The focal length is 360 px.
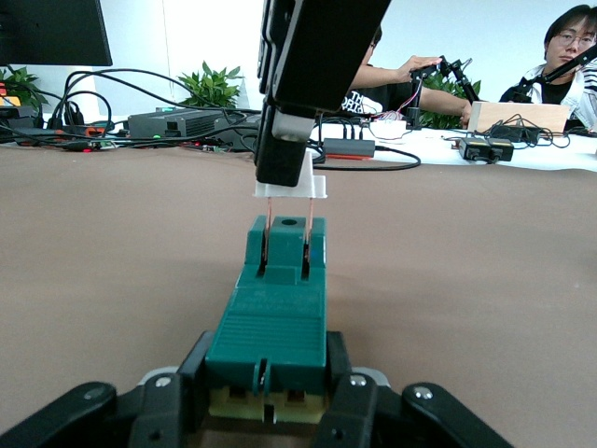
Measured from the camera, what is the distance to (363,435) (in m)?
0.09

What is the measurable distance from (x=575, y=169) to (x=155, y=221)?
65.3 cm

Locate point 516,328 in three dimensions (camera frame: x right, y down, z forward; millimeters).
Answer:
(119, 55, 199)

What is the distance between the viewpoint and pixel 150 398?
107mm

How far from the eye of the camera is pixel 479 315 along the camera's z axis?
0.683 ft

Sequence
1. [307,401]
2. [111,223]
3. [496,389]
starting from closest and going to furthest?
[307,401] → [496,389] → [111,223]

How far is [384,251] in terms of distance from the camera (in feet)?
0.94

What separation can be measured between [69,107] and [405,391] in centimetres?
87.6

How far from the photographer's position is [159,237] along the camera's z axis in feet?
0.98

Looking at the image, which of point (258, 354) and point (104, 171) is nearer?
point (258, 354)

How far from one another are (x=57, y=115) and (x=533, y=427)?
892 mm

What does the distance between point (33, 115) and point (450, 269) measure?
973mm

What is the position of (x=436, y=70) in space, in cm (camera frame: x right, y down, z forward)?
(50.9, -59.5, 135.5)

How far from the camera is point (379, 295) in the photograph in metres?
0.23

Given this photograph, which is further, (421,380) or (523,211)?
(523,211)

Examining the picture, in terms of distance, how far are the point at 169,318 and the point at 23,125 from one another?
85.4 cm

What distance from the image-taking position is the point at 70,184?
0.43 meters

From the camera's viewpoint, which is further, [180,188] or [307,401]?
[180,188]

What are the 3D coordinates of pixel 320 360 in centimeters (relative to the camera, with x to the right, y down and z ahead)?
(0.7, 4.7, 12.9)

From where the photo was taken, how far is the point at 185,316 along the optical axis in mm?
200

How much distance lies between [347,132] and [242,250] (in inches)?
18.81

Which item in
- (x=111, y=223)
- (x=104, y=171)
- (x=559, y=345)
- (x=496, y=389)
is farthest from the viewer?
(x=104, y=171)

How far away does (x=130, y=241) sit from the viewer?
290 mm
